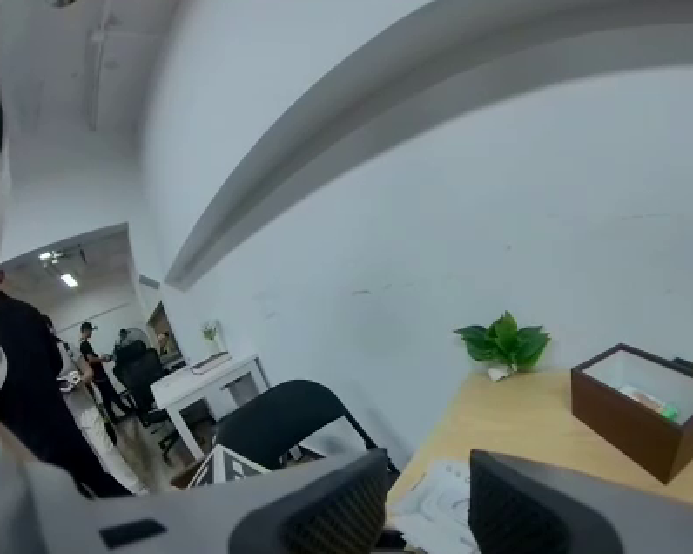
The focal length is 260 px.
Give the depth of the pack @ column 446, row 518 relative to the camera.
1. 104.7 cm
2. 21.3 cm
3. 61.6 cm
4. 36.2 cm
2

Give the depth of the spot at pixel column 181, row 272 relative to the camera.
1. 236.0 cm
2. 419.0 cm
1

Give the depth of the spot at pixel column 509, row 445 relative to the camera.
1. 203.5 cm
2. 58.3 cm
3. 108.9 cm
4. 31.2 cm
4

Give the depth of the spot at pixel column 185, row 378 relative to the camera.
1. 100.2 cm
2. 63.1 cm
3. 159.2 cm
3

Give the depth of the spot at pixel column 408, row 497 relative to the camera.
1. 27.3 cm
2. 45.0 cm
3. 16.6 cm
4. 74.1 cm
1

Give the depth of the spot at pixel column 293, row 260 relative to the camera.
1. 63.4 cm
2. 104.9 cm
2

